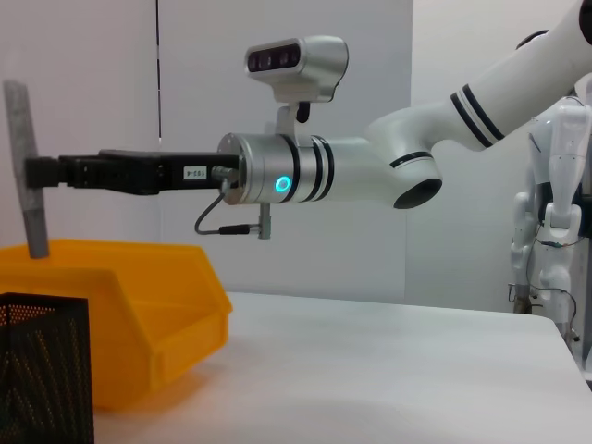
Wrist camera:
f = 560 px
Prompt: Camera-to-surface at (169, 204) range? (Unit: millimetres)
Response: 924

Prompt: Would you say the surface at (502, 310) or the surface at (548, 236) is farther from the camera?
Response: surface at (502, 310)

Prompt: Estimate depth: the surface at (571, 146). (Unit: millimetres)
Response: 1696

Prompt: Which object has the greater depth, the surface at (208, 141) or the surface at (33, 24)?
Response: surface at (208, 141)

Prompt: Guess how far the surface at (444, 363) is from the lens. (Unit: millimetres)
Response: 577

